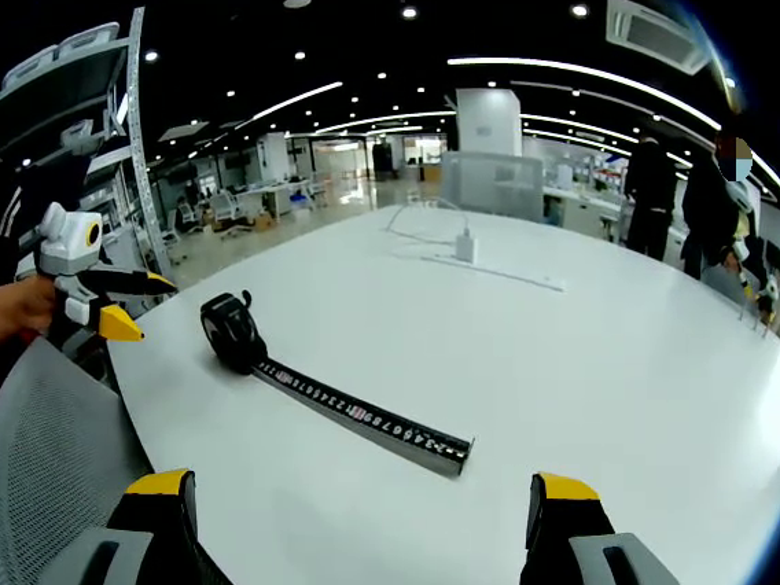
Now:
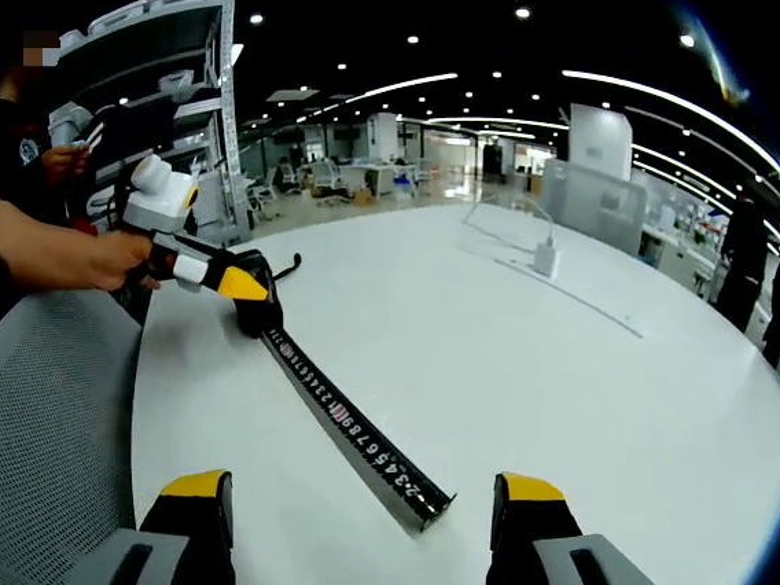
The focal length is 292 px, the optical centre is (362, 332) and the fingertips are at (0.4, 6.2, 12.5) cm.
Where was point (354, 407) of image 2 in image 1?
[369, 404]
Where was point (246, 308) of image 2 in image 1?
[229, 349]
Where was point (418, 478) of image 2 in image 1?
[441, 438]
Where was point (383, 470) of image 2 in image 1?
[413, 441]
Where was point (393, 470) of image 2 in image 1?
[420, 439]
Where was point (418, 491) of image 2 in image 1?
[445, 447]
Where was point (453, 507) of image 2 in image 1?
[474, 448]
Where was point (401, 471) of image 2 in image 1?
[427, 438]
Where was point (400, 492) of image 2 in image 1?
[433, 451]
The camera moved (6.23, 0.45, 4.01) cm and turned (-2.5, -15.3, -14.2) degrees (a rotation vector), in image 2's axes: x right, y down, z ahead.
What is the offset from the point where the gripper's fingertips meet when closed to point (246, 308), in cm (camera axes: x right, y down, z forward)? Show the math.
Same point in image 1: (229, 349)
Lens distortion: small
With the camera's turn undone = (229, 349) rotated by (2.5, 15.3, 14.2) degrees = (315, 314)
Disparity in x = 315 - 246 = 69 px
Pixels from centre = 315 - 362 = -47 px
Depth = (focal length * move right - pixels from centre * move ahead) / disparity = (292 * 6.23 - (-47) * 4.01) / 69 = (1819.16 - (-188.47)) / 69 = 2007.63 / 69 = 29.1 cm
Right of the camera: about -12.3 cm
Down from the camera: about -2.6 cm
From the fingertips = (right, down, depth) - fingertips = (-12.3, -2.6, 29.1) - (0.4, 6.2, 12.5) = (-12.7, -8.8, 16.6) cm
Would the fingertips close on that exact spot? no
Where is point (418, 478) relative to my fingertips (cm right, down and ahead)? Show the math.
Same point in image 1: (441, 438)
Lens distortion: significant, but it mostly cancels in the depth
With the camera's turn undone = (441, 438) rotated by (2.5, 15.3, 14.2) degrees = (499, 461)
Disparity in x = 499 - 418 = 81 px
Pixels from centre = 499 - 362 = 137 px
Depth = (focal length * move right - pixels from centre * move ahead) / disparity = (292 * 6.23 - 137 * 4.01) / 81 = (1819.16 - 549.37) / 81 = 1269.79 / 81 = 15.7 cm
Right of the camera: about 3.3 cm
Down from the camera: about 8.7 cm
From the fingertips = (right, down, depth) - fingertips = (3.3, 8.7, 15.7) - (0.4, 6.2, 12.5) = (2.9, 2.5, 3.2) cm
Would the fingertips close on that exact spot? no
